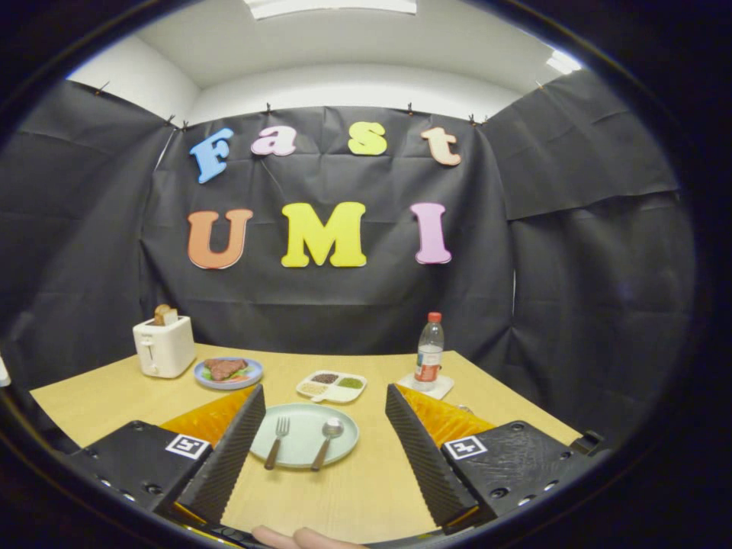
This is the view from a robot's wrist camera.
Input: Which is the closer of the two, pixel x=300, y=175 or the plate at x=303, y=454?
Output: the plate at x=303, y=454
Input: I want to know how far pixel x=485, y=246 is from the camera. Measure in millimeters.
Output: ~1020 millimeters
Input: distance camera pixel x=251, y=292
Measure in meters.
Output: ~0.93 meters
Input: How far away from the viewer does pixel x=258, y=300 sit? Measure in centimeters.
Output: ~93 centimeters
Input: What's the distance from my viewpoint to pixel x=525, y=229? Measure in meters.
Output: ~0.94 meters
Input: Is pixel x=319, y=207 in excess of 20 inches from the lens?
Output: yep
